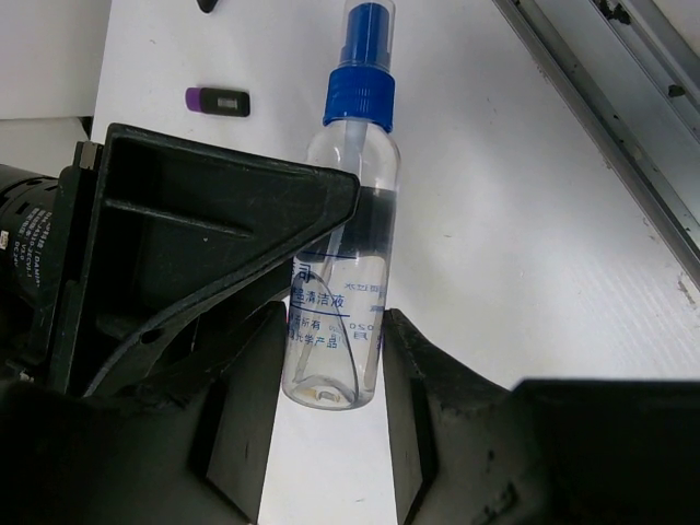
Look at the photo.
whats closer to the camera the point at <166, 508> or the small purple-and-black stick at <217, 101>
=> point at <166, 508>
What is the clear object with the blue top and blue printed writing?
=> A spray bottle
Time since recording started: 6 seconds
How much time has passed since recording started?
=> 6 seconds have passed since recording started.
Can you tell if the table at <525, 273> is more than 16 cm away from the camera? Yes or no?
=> yes
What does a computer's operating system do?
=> It manages the computer's hardware and lets other programs run on it.
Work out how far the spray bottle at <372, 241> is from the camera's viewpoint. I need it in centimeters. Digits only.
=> 13.5
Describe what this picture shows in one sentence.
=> A black robotic gripper is at a clear spray bottle with a blue top, above a white surface with a small purple-and-black stick and a metal rail nearby.
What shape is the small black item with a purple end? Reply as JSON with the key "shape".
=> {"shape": "rectangular with rounded ends"}
